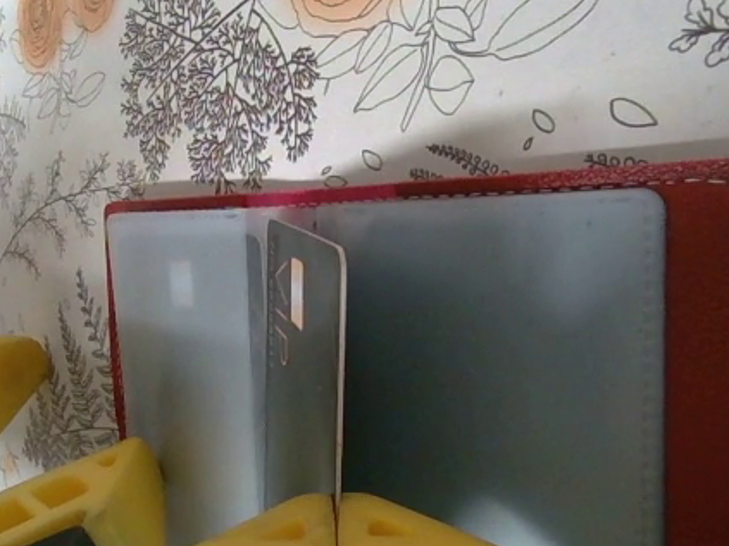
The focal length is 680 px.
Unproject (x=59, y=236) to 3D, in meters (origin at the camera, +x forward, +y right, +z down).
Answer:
(0.221, -0.103, -0.012)

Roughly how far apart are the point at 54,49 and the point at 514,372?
19.7 cm

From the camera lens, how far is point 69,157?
0.21m

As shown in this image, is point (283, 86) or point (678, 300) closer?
point (678, 300)

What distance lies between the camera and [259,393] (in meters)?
0.14

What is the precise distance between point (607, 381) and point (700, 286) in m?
0.02

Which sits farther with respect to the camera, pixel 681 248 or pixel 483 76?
pixel 483 76

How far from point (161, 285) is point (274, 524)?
3.51 inches

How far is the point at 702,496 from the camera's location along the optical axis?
0.08 metres

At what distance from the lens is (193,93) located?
0.17m

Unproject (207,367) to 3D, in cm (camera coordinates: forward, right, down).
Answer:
(14.9, -3.5, 2.1)

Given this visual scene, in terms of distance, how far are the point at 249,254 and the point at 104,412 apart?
3.99 inches

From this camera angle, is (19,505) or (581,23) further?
(19,505)

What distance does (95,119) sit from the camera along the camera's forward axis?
7.88 inches

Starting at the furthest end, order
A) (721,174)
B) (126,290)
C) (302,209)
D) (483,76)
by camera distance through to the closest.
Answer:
(126,290) > (302,209) > (483,76) > (721,174)

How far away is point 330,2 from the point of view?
0.13 m

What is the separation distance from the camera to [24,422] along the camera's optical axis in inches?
9.82

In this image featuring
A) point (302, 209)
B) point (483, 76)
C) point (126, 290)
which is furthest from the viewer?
point (126, 290)

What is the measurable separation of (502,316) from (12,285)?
221mm

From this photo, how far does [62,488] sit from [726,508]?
125 millimetres

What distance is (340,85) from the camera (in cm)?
13.1

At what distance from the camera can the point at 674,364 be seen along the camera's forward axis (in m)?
0.08

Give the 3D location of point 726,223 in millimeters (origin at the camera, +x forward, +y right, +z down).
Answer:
(78, 41, -6)
